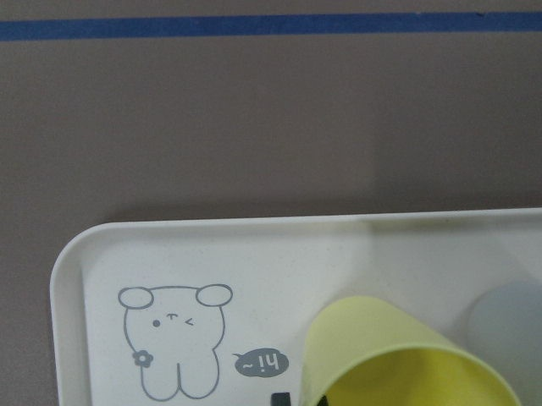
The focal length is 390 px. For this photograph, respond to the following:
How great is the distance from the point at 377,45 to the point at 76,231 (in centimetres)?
18.3

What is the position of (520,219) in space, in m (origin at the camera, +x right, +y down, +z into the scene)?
(0.129, 0.007, 0.203)

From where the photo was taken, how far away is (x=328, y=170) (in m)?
0.205

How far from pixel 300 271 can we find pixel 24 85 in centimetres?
17.2

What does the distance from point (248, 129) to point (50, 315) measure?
0.145 m

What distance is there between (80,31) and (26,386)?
0.190 meters

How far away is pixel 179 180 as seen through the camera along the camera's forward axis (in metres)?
0.205

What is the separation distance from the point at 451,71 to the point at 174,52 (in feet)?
0.466

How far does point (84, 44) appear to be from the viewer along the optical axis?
20.0cm

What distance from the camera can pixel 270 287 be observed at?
0.206 metres

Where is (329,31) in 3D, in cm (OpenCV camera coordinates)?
(3.0, -8.8, 20.0)

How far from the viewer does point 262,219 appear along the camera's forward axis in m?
0.198

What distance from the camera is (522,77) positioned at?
202 mm

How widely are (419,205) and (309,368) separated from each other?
0.100 meters

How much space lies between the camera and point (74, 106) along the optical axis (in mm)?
202

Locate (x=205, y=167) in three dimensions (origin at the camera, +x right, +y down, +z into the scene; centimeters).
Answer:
(-3.4, -2.0, 20.5)

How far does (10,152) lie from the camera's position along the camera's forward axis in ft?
0.668

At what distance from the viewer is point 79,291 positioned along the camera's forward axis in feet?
0.671
